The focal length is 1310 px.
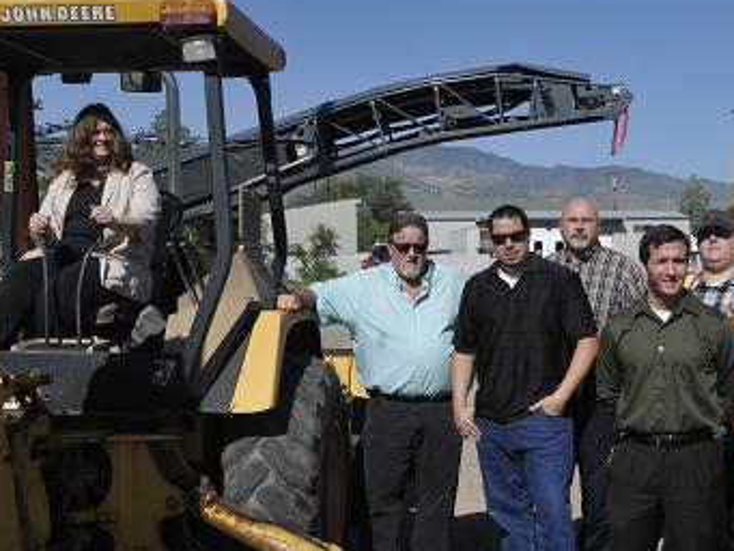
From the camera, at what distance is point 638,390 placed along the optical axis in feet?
16.0

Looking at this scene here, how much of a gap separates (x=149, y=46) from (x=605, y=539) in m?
2.94

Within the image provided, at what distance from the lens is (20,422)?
4589 millimetres

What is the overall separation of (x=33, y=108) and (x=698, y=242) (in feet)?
10.4

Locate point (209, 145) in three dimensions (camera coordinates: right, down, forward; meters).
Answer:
(-0.61, -0.51, 5.14)

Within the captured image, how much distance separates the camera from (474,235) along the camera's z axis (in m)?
62.6

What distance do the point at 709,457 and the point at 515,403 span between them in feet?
3.23

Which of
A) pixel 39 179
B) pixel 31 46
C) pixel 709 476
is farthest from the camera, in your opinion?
pixel 39 179

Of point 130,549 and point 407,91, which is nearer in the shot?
point 130,549

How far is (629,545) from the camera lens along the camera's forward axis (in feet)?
16.0

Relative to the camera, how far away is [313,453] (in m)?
5.22

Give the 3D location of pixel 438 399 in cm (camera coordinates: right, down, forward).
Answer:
(33, 57, 601)

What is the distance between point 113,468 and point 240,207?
1286 millimetres

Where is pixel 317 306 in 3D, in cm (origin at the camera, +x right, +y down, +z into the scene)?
(-23, 15, 612)

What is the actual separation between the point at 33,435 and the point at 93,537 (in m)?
0.66

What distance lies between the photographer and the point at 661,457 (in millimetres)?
4825

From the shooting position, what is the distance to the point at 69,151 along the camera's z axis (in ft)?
17.9

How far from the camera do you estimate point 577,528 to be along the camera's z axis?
7.34 meters

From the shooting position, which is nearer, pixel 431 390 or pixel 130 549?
pixel 130 549

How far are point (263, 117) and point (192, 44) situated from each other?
1.20m

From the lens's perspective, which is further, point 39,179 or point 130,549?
point 39,179

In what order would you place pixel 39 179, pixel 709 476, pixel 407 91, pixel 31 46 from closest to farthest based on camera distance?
pixel 709 476
pixel 31 46
pixel 39 179
pixel 407 91

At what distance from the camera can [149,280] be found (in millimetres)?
5296
